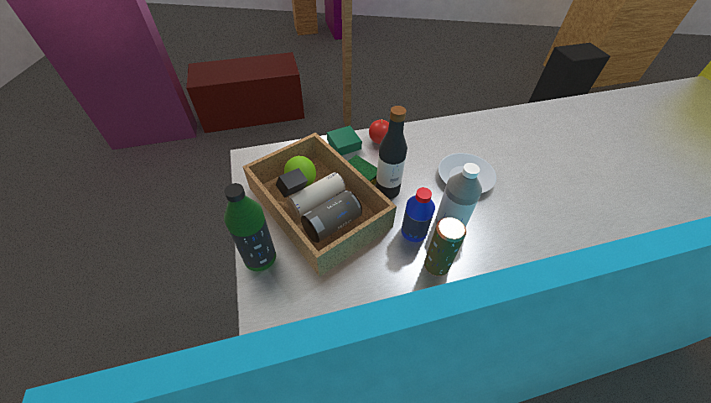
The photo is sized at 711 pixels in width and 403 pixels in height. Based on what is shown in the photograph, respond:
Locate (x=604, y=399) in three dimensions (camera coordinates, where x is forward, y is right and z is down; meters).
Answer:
(1.326, 0.975, 0.775)

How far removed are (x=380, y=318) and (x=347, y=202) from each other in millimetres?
523

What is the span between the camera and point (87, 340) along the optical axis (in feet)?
4.700

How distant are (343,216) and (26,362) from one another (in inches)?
62.93

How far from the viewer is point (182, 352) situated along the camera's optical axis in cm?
18.4

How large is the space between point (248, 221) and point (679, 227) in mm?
527

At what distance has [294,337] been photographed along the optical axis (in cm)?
19.0

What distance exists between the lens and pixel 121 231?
1787mm

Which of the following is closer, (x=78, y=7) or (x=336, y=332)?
(x=336, y=332)

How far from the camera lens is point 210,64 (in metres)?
2.215

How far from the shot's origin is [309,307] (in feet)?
2.093

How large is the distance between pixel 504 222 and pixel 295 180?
1.577 feet

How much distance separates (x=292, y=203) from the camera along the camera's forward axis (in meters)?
0.731

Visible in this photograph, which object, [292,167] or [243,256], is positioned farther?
[292,167]

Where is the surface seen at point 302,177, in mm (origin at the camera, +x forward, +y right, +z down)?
(731, -115, -52)

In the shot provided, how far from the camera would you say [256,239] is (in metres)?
0.605

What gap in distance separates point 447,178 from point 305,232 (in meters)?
0.377

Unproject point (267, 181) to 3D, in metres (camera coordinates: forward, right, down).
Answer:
(0.837, -0.217, -0.049)

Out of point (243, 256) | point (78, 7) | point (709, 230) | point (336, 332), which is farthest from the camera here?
point (78, 7)

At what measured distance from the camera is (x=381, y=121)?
896 mm

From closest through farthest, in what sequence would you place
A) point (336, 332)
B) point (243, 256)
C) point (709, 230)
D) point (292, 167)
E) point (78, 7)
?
point (336, 332)
point (709, 230)
point (243, 256)
point (292, 167)
point (78, 7)

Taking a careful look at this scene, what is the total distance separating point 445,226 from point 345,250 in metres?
0.204
